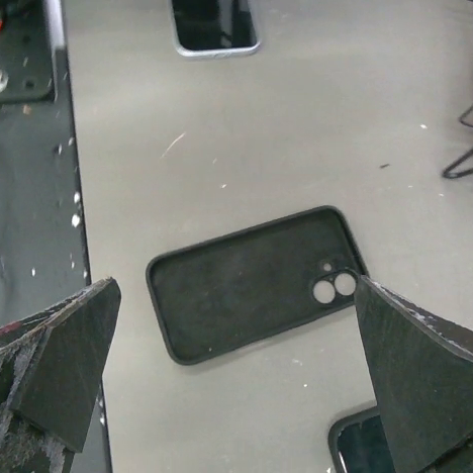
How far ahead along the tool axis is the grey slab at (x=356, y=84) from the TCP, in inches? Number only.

9.4

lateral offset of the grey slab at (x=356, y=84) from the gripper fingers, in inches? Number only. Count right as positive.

+3.9

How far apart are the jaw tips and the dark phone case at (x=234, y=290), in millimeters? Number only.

130

